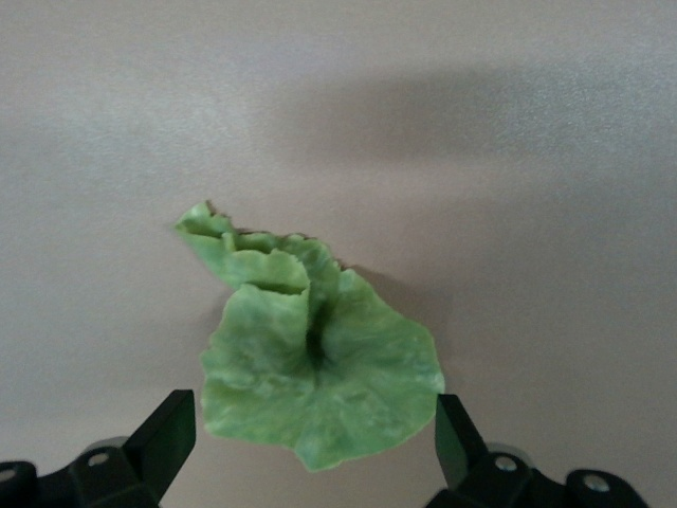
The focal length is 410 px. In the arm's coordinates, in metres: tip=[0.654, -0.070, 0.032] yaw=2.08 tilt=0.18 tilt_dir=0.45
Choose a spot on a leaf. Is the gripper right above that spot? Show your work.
Leaf: pixel (317, 365)
Going straight down, the gripper lands at: (320, 377)
Gap right in the picture ≈ -0.002 m
Gap up in the picture ≈ 0.005 m
Picture right, in the arm's axes = (cos(yaw), sin(yaw)) = (cos(2.08), sin(2.08)) = (-0.487, 0.873)
Picture up, in the arm's axes = (-sin(yaw), cos(yaw)) = (-0.873, -0.487)
Move = gap right · picture right + gap up · picture up = -0.002 · (-0.487, 0.873) + 0.005 · (-0.873, -0.487) = (-0.003, -0.004) m
Goal = tip + move = (0.654, -0.070) + (-0.003, -0.004) = (0.651, -0.074) m
Length of the move = √((-0.003)² + (-0.004)²) = 0.005 m
Lined up (within 0.02 m)? 0.005 < 0.02, so yes
